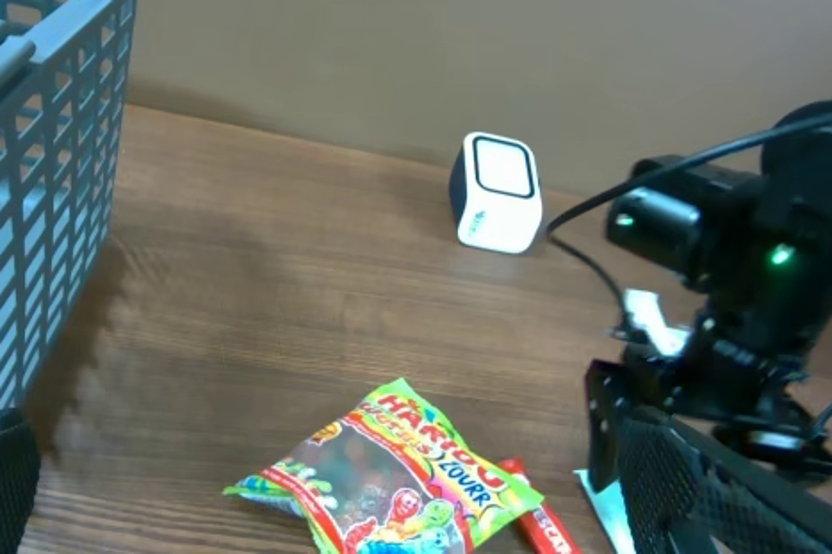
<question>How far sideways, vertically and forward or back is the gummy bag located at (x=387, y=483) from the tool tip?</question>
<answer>Move the gripper 3.3 cm right, 22.7 cm down and 18.5 cm forward.</answer>
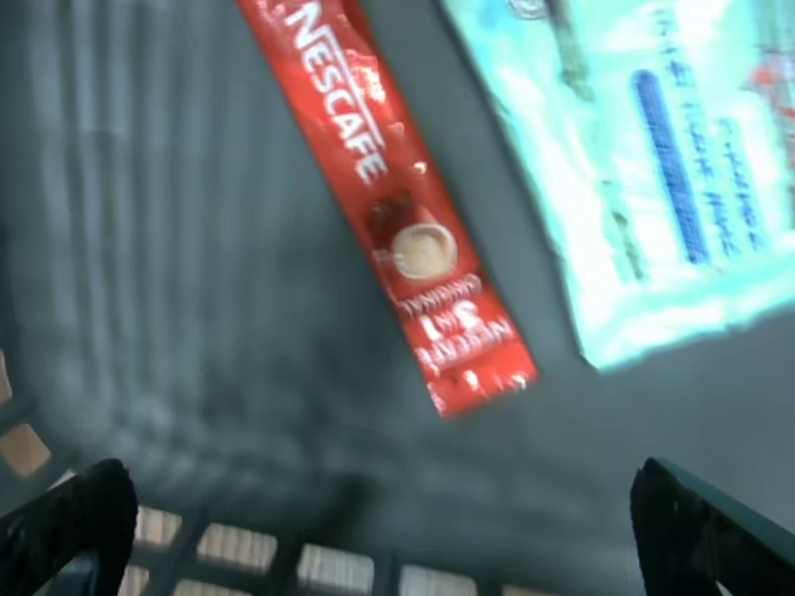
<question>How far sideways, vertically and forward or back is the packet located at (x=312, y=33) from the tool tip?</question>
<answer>Move the gripper 2.1 cm left, 7.3 cm up and 9.4 cm forward.</answer>
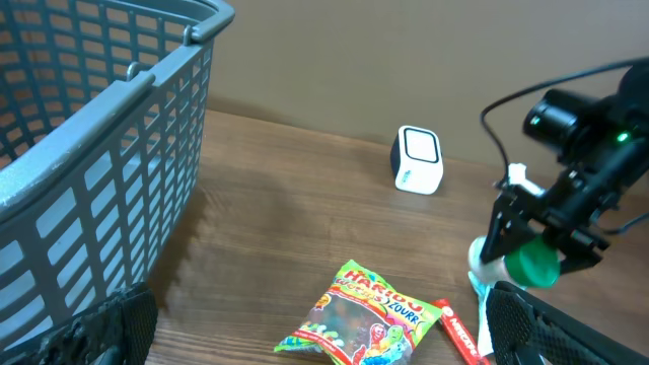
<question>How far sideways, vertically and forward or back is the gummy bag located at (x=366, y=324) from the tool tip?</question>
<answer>Move the gripper 4.6 cm right, 23.0 cm down and 18.7 cm forward.</answer>
